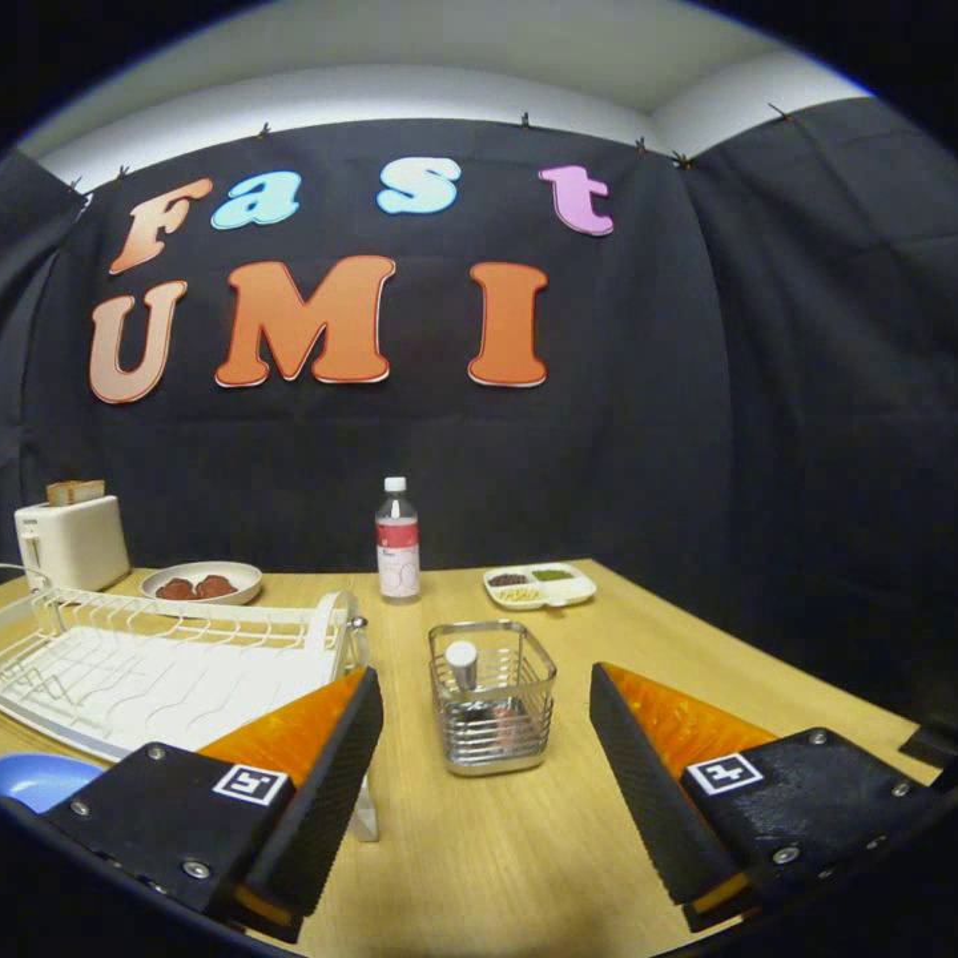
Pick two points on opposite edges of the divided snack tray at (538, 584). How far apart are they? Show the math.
True size ≈ 15.8 cm
Edges: (486, 591), (593, 582)
Size in pixels = √((593 - 486)² + (591 - 582)²) = 107 px
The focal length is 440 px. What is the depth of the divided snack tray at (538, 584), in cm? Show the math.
Depth = focal length · true size / size in pixels = 440 · 15.8 / 107 = 65.0 cm
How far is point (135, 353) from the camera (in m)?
0.678
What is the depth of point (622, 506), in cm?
86.5
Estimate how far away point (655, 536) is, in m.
0.857
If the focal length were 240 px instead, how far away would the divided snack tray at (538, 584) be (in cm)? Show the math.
Depth = focal length · true size / size in pixels = 240 · 15.8 / 107 = 35.4 cm
